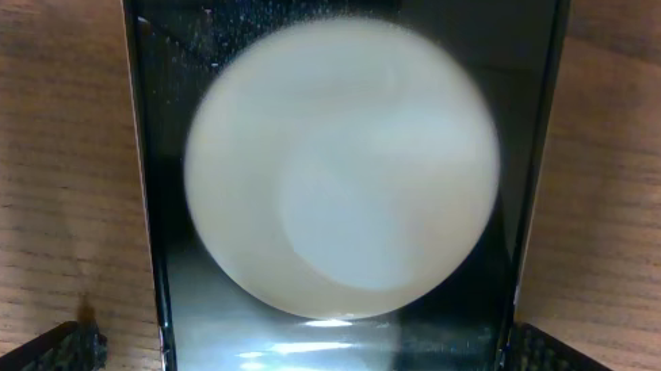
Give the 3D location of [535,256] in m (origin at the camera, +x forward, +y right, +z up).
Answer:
(0.094, 0.042, -0.015)

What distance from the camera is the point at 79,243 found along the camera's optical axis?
86 mm

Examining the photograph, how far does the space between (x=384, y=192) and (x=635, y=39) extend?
5.3 cm

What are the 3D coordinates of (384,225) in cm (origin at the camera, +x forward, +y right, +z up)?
(8.2, 1.0, -0.7)

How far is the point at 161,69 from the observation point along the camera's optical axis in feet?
0.244

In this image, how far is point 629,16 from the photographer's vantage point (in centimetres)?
8.2

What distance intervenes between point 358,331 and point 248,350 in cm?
2.4

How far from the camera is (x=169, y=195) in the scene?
0.080m

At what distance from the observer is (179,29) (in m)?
0.073

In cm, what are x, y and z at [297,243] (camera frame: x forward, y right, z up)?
(8.2, -0.6, -1.1)

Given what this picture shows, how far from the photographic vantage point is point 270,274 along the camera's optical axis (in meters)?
0.085

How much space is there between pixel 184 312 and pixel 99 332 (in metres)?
0.021

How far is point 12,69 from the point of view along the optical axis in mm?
75

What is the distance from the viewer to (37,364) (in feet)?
0.237

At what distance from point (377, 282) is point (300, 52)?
4.5 centimetres

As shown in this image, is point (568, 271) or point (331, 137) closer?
point (331, 137)

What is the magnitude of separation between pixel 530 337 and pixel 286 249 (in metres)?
0.050

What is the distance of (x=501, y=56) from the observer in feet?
0.259
